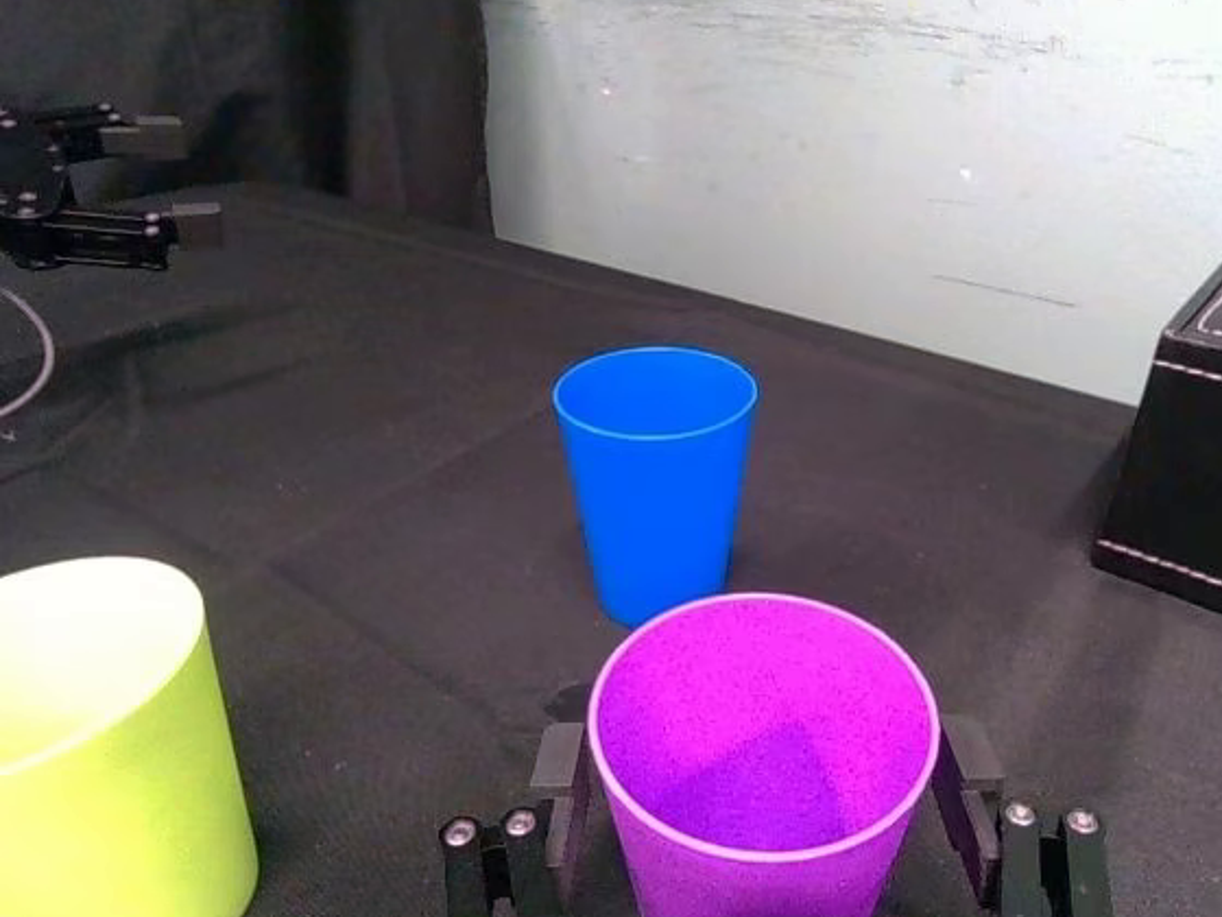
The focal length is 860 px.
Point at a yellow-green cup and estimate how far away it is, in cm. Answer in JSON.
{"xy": [99, 776], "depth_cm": 15.2}
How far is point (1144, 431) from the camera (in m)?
0.29
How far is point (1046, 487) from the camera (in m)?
0.37
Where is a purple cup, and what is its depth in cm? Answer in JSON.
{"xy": [762, 756], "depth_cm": 20.1}
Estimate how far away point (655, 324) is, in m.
0.53
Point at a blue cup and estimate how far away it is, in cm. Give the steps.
Position in the image: (657, 481)
Opposite edges: (576, 497), (747, 462)
Apparent size = √((747 − 576)² + (497 − 462)²) = 175 px
Real size ≈ 5.5 cm
Depth = focal length × real size / apparent size = 860 × 5.5 / 175 = 27.0 cm
